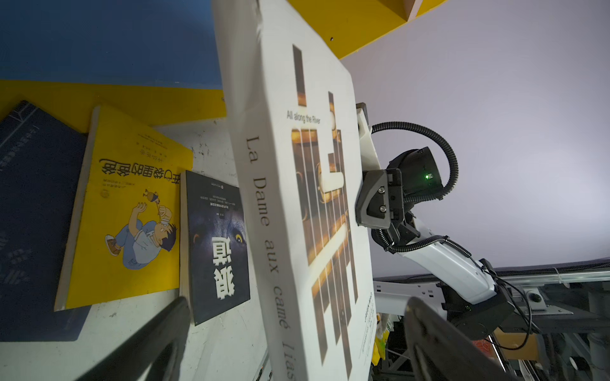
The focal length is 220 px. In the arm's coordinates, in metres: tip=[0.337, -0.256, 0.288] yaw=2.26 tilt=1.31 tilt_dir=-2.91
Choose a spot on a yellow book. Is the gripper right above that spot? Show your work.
Yellow book: pixel (132, 204)
Where the gripper would land: (62, 330)
Error right in the image: about 0.004 m
Error up in the image: about 0.125 m
Image right, in the arm's axes = (cos(yaw), sin(yaw)) = (cos(2.26), sin(2.26)) = (-0.636, 0.772)
Image up, in the arm's axes = (-sin(yaw), cos(yaw)) = (-0.772, -0.636)
Move = error right * image right + error up * image up = 0.004 * (-0.636, 0.772) + 0.125 * (-0.772, -0.636) = (-0.099, -0.076) m
New position = tip + move = (0.337, -0.256) + (-0.099, -0.076) = (0.238, -0.332) m
Length of the move = sqrt((-0.099)^2 + (-0.076)^2) = 0.125 m
Lined up (within 0.02 m)? 0.125 >= 0.02, so no
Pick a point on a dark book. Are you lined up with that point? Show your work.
Dark book: pixel (218, 243)
Where the gripper would land: (62, 330)
Error right in the image: about 0.148 m
Error up in the image: about 0.123 m
Image right, in the arm's axes = (cos(yaw), sin(yaw)) = (cos(2.26), sin(2.26)) = (-0.636, 0.772)
Image up, in the arm's axes = (-sin(yaw), cos(yaw)) = (-0.772, -0.636)
Move = error right * image right + error up * image up = 0.148 * (-0.636, 0.772) + 0.123 * (-0.772, -0.636) = (-0.189, 0.036) m
New position = tip + move = (0.337, -0.256) + (-0.189, 0.036) = (0.148, -0.220) m
Length of the move = sqrt((-0.189)^2 + 0.036^2) = 0.192 m
Lined up (within 0.02 m)? 0.192 >= 0.02, so no
